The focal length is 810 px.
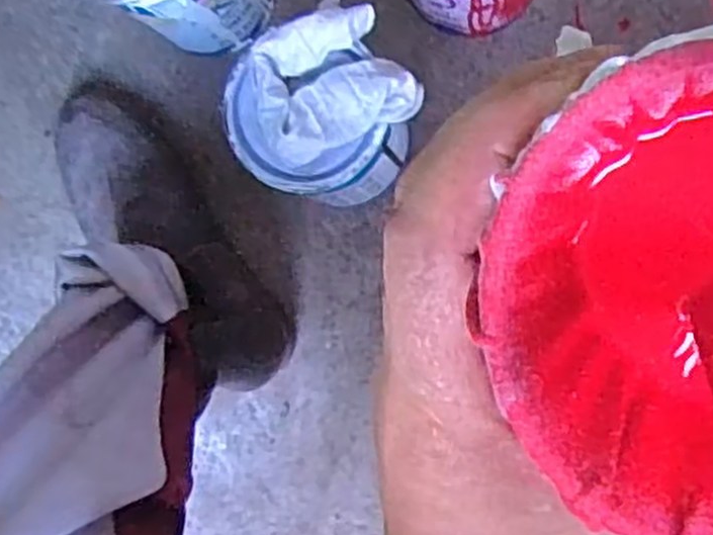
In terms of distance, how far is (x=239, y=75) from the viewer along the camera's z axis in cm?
52.2

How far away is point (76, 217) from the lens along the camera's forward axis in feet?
2.167

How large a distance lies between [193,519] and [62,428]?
0.304m

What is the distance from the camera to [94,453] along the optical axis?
1.220ft

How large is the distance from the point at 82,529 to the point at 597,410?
10.32 inches

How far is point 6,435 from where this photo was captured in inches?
14.66

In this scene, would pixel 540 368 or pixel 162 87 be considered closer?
pixel 540 368

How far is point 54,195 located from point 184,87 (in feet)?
0.461

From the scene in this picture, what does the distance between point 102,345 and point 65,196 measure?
0.792 feet

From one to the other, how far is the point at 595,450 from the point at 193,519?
583 millimetres

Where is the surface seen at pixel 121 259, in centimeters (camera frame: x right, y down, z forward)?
(-13.9, -0.5, 49.4)

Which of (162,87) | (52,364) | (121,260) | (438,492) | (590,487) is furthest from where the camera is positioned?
(162,87)

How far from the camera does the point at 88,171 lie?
0.638 meters

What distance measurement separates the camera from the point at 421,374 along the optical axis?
0.157 metres

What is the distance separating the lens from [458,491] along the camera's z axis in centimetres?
16.0

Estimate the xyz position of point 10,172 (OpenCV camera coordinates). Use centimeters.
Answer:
(-29.0, -8.1, 70.2)

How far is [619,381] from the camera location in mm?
139

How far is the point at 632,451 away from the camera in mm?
132

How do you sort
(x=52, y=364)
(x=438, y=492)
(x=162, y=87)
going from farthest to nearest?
(x=162, y=87)
(x=52, y=364)
(x=438, y=492)

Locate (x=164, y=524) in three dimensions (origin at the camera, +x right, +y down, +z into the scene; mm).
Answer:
(-85, 115, 373)

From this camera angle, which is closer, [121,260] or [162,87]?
[121,260]

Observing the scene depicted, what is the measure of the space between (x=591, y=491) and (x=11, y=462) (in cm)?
29.5
